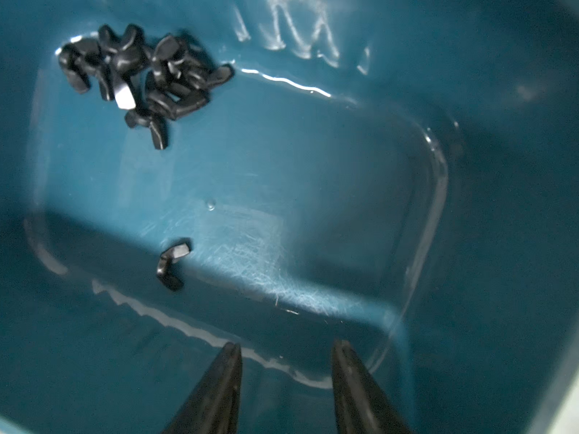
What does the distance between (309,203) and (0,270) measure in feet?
0.52

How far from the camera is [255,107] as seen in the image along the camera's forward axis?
0.388 ft

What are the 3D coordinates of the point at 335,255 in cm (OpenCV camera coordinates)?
(2.3, 1.8, 12.1)

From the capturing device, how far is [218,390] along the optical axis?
0.07m

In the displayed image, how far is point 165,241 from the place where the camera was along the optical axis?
134 mm

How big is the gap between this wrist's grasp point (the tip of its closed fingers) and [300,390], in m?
0.04

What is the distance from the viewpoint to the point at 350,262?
120 millimetres

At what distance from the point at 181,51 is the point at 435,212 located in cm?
13.7

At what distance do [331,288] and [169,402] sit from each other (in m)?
0.08

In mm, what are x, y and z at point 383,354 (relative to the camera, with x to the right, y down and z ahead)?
(45, 62, 118)

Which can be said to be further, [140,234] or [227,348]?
[140,234]

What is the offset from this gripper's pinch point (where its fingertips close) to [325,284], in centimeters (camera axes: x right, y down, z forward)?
(1.9, -1.8, 2.8)

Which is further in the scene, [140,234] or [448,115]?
[140,234]

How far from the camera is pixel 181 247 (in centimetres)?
13.1

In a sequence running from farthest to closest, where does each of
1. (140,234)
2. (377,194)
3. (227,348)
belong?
(140,234) → (377,194) → (227,348)

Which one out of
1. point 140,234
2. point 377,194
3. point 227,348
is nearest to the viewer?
point 227,348

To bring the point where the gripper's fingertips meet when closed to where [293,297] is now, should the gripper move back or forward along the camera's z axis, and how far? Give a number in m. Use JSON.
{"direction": "forward", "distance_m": 0.032}

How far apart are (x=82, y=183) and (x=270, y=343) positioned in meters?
0.14

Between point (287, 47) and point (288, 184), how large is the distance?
0.181 feet

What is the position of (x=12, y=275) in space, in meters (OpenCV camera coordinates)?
(-0.141, 0.028, 0.123)

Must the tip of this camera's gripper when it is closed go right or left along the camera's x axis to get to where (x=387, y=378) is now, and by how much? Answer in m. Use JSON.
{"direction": "right", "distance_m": 0.045}

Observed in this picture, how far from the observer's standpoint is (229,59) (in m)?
0.12

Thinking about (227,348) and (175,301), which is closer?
(227,348)

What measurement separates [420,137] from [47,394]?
174 millimetres

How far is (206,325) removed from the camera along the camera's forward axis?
0.14 metres

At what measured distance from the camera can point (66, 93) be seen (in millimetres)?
133

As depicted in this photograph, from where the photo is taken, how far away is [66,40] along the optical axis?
0.420ft
